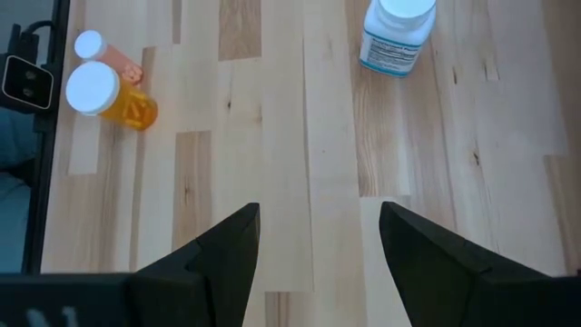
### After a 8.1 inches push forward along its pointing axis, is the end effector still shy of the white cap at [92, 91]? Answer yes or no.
no

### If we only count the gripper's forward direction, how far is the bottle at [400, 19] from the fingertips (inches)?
5 inches

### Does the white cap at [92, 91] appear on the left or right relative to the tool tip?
left

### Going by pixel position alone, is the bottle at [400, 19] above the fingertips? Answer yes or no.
yes

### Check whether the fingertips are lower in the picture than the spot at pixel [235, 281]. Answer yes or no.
no

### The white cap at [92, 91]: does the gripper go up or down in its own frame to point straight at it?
up

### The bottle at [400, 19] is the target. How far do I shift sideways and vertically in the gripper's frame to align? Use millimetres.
61 millimetres to the right; 80 millimetres up

